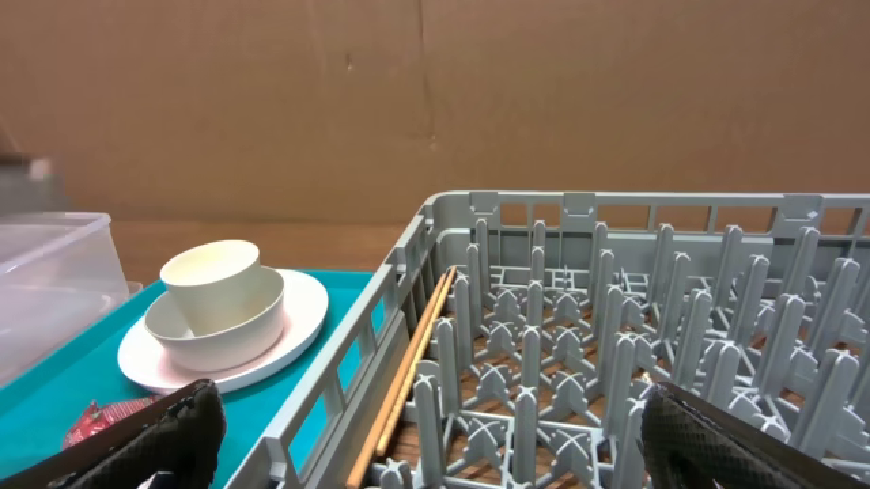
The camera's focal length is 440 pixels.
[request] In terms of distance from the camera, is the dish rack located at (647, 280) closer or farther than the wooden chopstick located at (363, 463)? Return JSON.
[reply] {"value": "farther"}
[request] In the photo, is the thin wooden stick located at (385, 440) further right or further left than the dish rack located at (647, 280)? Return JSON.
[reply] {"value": "left"}
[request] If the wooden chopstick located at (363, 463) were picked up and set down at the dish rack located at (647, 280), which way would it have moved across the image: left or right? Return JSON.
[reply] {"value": "right"}
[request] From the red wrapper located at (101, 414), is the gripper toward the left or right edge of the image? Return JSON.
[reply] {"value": "right"}
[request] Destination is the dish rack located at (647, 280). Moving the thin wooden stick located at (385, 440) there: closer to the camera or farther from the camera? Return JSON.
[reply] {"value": "farther"}
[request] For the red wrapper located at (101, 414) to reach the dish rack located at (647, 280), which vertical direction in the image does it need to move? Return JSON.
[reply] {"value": "up"}
